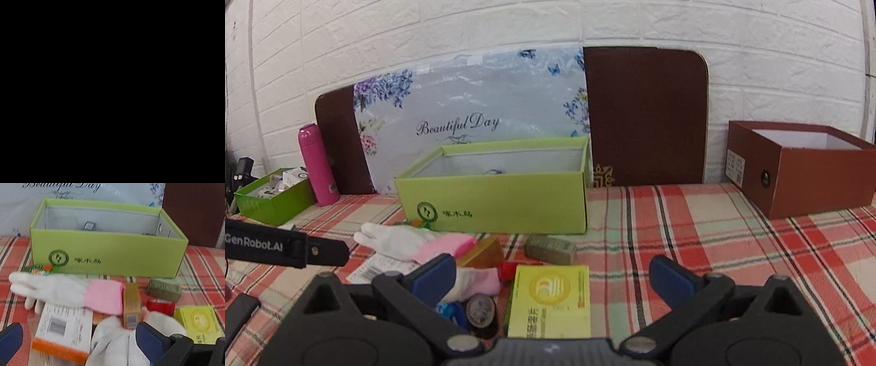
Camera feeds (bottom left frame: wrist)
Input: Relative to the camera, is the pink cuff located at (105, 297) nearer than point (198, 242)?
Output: yes
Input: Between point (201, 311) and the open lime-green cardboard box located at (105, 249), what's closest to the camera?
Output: point (201, 311)
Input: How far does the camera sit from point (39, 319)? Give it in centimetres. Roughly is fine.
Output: 30 centimetres
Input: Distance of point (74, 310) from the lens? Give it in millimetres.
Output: 284 millimetres
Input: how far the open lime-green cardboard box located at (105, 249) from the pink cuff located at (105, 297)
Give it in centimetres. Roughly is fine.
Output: 10 centimetres
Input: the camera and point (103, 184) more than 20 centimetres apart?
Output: yes
